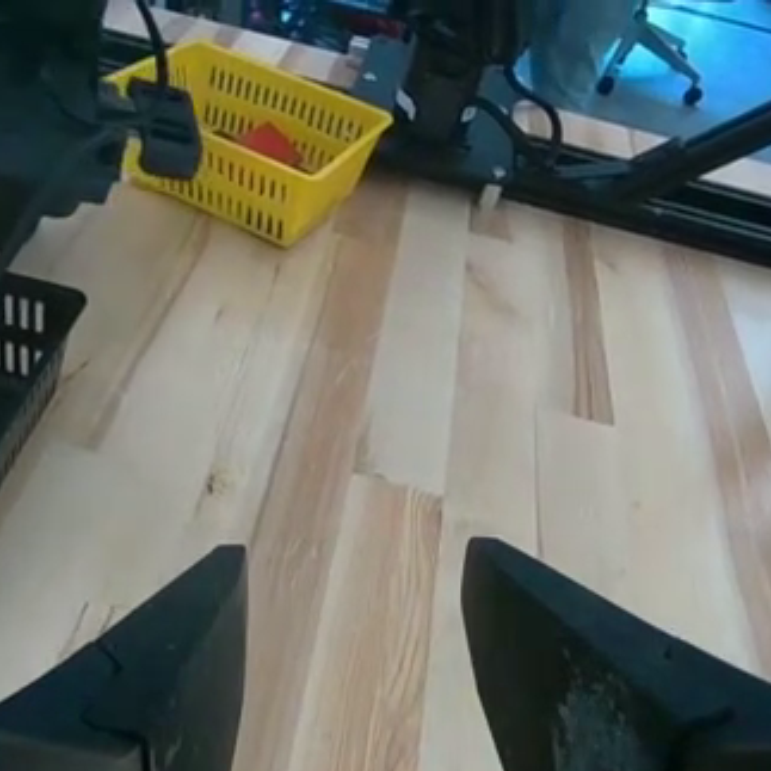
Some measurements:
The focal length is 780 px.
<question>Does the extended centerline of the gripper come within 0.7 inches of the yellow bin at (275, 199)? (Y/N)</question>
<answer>N</answer>
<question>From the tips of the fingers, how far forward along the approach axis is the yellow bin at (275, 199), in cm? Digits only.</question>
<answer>36.8</answer>
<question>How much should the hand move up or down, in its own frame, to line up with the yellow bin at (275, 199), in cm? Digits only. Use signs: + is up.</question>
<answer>3.2</answer>
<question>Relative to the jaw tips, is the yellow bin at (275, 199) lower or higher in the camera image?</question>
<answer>higher</answer>
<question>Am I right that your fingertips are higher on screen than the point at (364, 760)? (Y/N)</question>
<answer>Y</answer>
